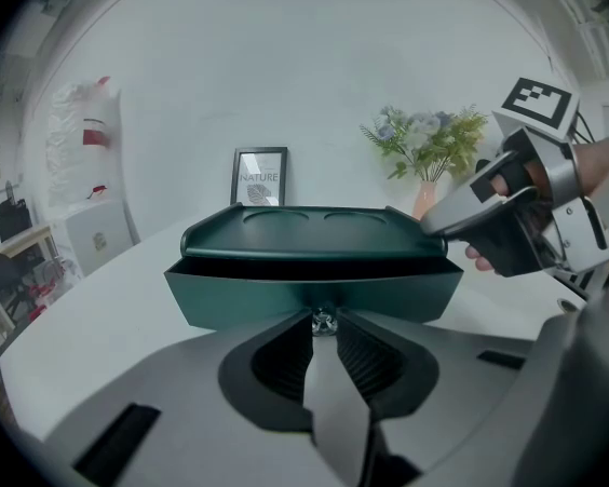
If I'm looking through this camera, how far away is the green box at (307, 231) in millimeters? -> 160
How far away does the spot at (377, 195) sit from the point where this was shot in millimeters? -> 458
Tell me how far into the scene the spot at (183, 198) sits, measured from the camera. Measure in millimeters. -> 479
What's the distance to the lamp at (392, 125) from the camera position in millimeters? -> Can't see any lamp.
